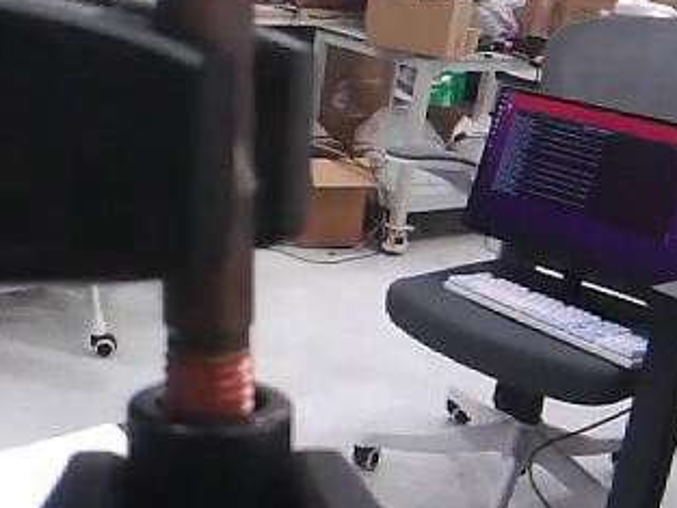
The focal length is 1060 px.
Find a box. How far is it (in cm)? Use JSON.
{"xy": [422, 20], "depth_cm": 317.2}
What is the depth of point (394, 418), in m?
2.394
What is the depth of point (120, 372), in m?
2.437
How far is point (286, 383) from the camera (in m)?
2.483
